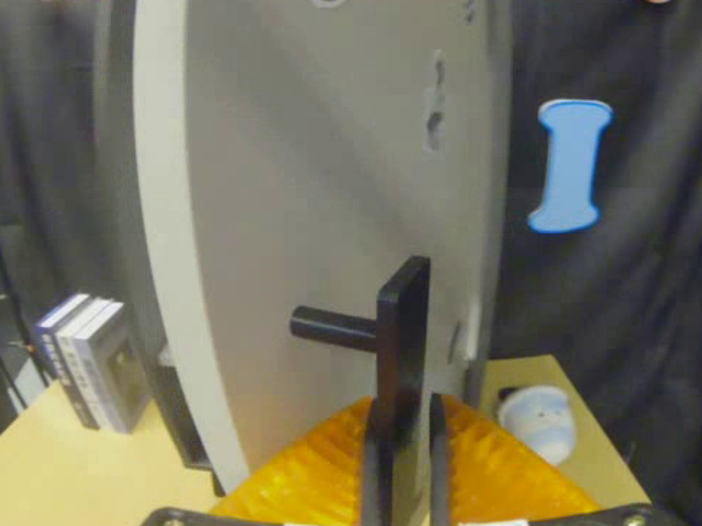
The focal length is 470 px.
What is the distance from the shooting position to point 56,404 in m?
0.828

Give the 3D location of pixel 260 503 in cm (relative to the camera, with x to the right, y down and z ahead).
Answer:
(-2.3, 6.5, 9.6)

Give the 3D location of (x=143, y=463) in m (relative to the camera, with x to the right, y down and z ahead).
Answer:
(-0.367, 0.403, 0.696)

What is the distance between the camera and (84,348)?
66.8 cm

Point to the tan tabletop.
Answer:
[54, 487]

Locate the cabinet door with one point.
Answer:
(283, 156)

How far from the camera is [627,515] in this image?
0.069 meters

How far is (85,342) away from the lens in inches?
26.12

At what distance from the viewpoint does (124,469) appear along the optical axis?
0.674m

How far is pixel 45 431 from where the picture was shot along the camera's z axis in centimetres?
73.6

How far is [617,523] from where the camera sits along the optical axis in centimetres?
6.8

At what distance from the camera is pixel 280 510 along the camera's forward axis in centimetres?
9.4
